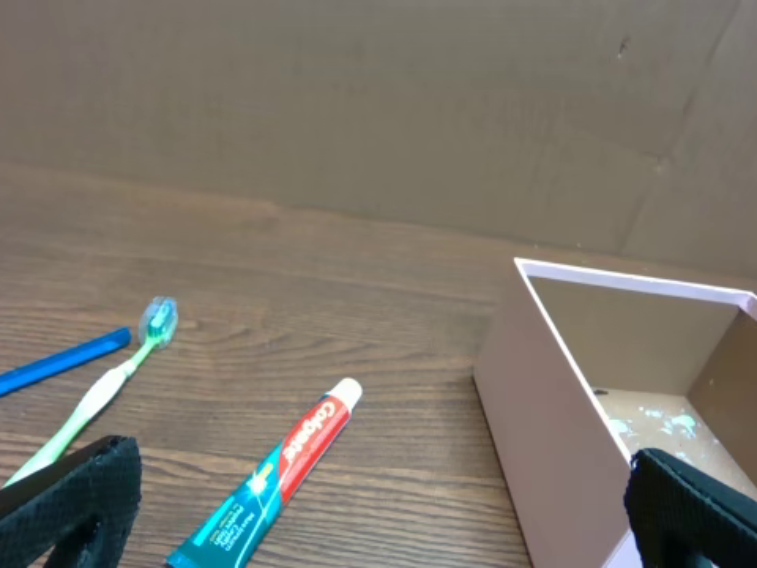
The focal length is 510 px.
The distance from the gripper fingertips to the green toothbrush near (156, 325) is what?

Roughly 29.5 cm.

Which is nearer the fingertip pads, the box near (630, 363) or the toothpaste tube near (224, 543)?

The toothpaste tube.

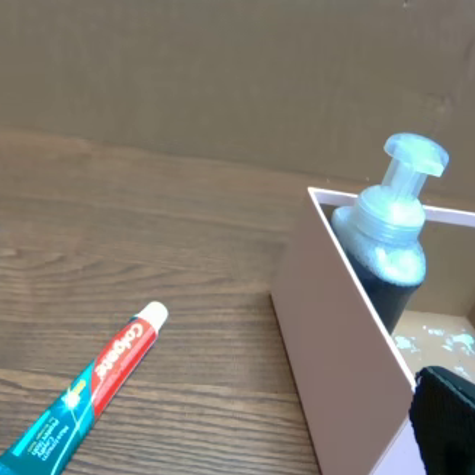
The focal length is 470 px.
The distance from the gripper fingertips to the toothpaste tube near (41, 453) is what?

Roughly 18.2 cm.

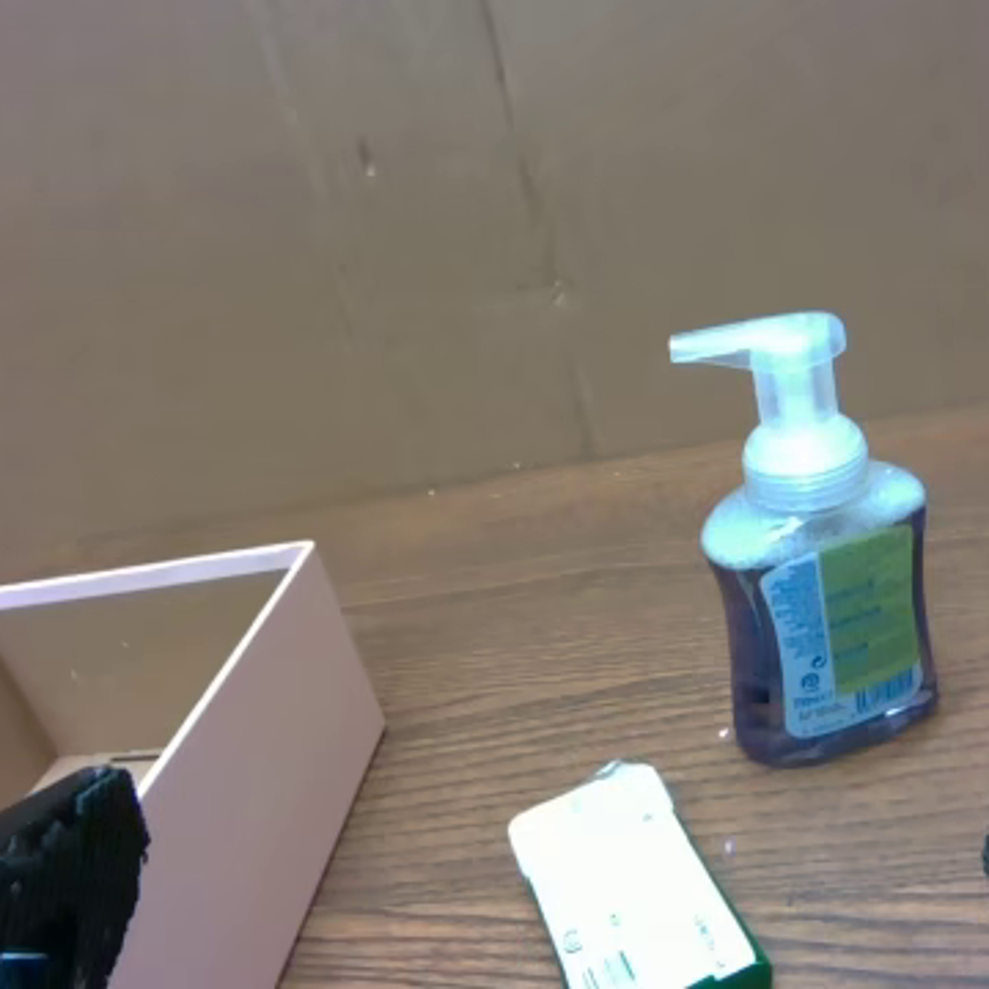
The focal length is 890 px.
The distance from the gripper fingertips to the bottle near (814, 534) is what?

Roughly 23.0 cm.

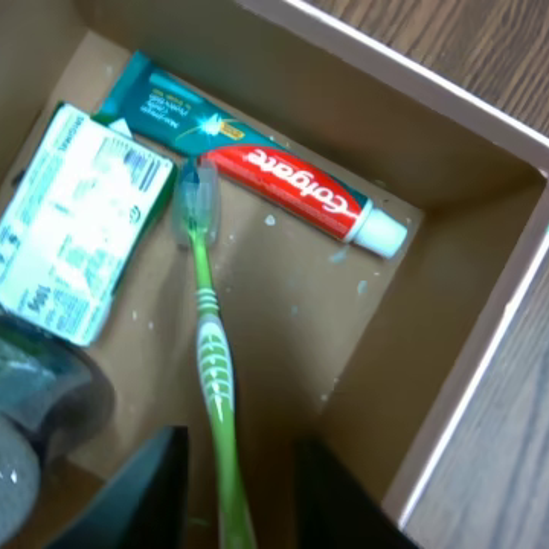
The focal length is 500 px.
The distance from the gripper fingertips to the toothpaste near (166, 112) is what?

Roughly 16.4 cm.

